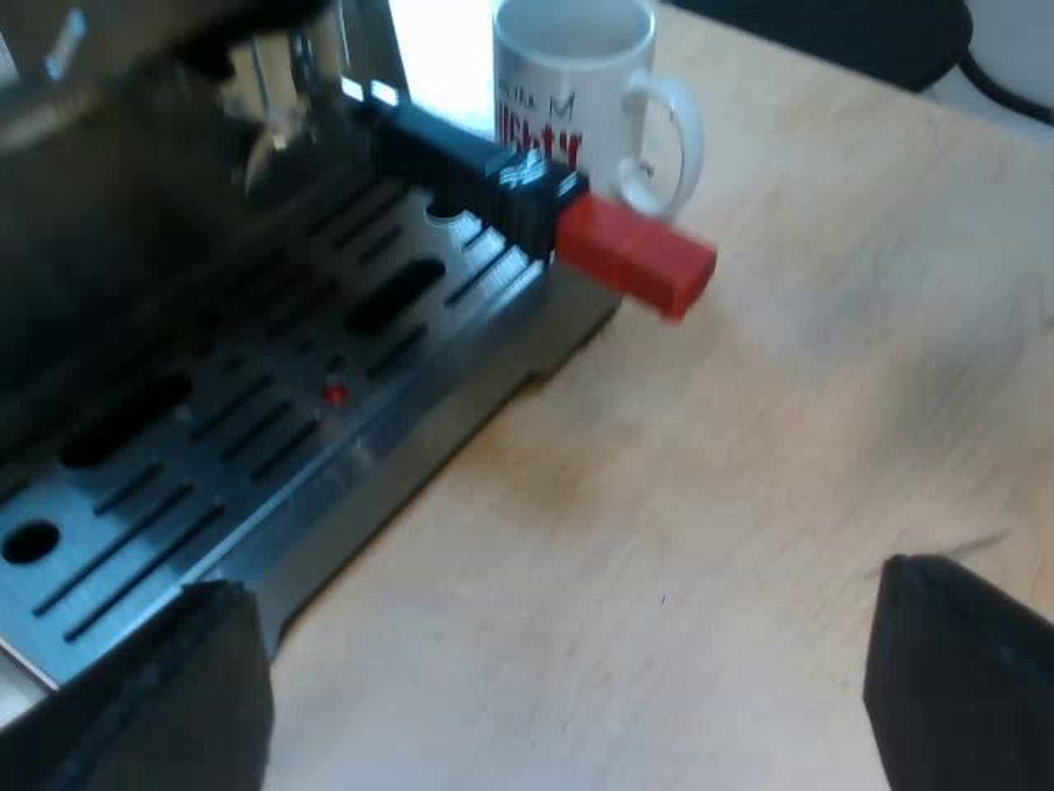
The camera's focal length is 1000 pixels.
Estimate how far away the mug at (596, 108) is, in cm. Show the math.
Real size: about 10.4 cm
Edges: (494, 108), (697, 108)
Size in the image = 697 - 494 = 203 px
Depth = focal length * real size / size in the image = 1000 * 10.4 / 203 = 51.2 cm
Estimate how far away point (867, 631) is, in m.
0.388
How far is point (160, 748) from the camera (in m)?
0.090
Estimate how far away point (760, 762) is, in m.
0.354
